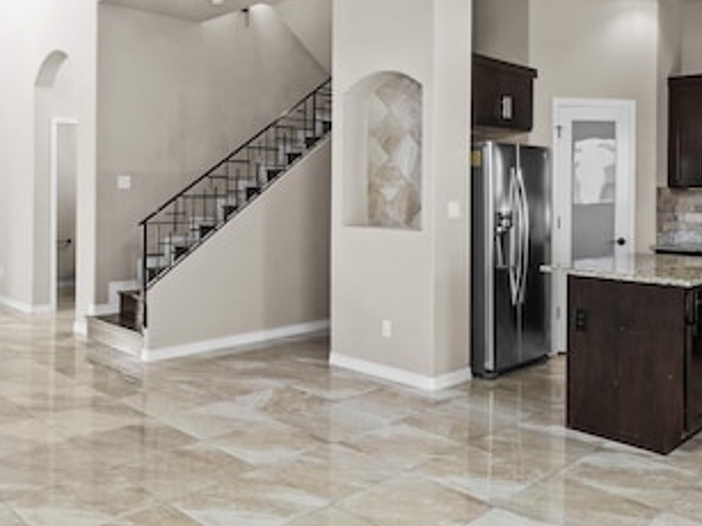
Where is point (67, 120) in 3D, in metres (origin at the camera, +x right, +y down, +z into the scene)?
(-3.25, -1.65, 8.17)

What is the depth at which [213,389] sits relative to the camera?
5.21 m

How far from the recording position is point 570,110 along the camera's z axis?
20.0 ft

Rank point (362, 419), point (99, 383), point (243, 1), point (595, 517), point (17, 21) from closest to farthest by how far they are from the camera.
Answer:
point (595, 517) → point (362, 419) → point (99, 383) → point (243, 1) → point (17, 21)

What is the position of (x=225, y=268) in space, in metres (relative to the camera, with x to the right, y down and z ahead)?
(-1.11, 0.03, 6.42)

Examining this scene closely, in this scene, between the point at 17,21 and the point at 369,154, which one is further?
the point at 17,21

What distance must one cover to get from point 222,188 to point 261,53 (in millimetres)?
1632

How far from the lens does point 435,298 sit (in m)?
5.08

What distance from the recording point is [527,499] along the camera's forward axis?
3.41m

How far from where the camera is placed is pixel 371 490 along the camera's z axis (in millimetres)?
3502

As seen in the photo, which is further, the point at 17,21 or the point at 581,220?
the point at 17,21

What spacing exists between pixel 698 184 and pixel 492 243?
213cm

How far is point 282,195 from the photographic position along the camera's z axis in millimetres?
6734

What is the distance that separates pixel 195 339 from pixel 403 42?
3048 millimetres

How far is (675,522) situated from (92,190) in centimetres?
552

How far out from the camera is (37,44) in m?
7.74

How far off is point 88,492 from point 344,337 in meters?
2.57

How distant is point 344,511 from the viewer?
10.8ft

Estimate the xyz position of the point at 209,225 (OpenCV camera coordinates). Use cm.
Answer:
(-143, -40, 731)

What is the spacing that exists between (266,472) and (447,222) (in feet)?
7.21

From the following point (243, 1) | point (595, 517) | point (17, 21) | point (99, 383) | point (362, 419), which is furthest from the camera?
point (17, 21)

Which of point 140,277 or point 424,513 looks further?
point 140,277

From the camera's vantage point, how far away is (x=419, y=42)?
4963 millimetres
